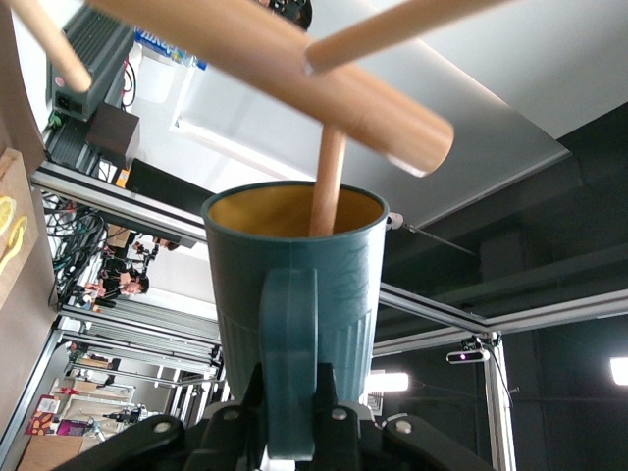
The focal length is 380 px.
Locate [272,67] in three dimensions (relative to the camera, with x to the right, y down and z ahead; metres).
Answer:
(-0.015, -0.056, 0.123)

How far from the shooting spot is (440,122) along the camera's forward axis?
155 millimetres

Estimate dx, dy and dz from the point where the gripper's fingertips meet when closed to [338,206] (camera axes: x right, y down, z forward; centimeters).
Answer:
(2.0, -7.8, 1.8)

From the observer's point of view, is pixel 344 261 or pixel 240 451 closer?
pixel 240 451

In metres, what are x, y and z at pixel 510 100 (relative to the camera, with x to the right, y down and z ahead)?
(1.258, -0.905, 2.451)

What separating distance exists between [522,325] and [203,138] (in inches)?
103.66

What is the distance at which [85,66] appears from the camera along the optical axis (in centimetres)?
60.9

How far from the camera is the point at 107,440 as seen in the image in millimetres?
102

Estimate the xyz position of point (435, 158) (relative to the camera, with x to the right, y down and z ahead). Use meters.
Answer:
(0.049, -0.034, 0.157)

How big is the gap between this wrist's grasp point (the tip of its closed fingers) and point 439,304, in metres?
0.950

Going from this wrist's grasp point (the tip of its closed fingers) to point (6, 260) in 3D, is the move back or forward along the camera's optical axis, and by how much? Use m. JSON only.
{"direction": "forward", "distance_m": 0.452}

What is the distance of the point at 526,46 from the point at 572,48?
0.253m

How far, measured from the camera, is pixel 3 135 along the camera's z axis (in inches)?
19.08

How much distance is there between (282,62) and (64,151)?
2.301 ft

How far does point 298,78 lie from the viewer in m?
0.126

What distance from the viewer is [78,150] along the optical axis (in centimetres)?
68.5

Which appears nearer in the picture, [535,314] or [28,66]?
[28,66]

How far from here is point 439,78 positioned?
2363 mm

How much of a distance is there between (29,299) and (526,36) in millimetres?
2519

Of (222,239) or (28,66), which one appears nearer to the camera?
(222,239)

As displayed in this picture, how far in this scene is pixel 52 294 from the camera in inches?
51.01

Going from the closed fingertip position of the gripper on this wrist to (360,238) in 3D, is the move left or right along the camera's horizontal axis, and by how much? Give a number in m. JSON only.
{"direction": "right", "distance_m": 0.025}

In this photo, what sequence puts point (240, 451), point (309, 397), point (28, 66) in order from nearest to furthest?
point (240, 451) < point (309, 397) < point (28, 66)

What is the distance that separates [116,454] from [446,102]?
2790 mm

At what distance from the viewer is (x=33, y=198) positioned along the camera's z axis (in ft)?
2.286

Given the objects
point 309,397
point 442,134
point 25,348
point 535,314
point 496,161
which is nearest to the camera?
point 309,397

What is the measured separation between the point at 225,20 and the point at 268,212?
0.086m
